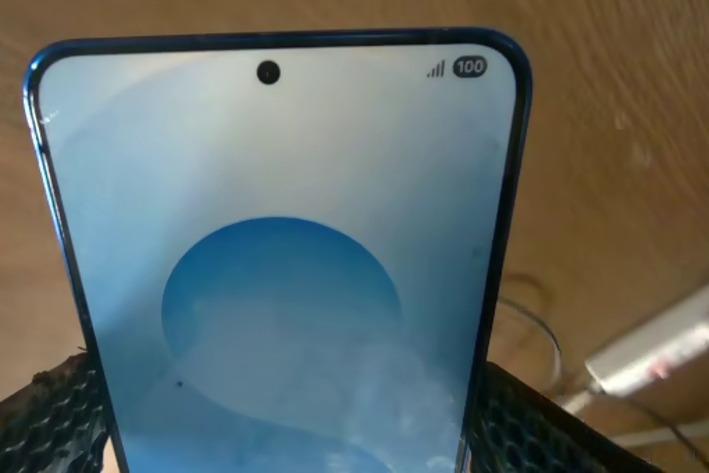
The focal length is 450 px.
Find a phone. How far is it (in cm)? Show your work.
Location: (281, 167)
Edge pixels: (63, 251), (503, 251)
Apparent span = 503 − 63 = 440 px
Real span ≈ 7.5 cm
Depth = focal length × real span ÷ apparent span = 450 × 7.5 ÷ 440 = 7.7 cm
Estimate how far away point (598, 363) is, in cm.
44.3
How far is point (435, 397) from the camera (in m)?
0.09
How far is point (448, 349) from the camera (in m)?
0.08
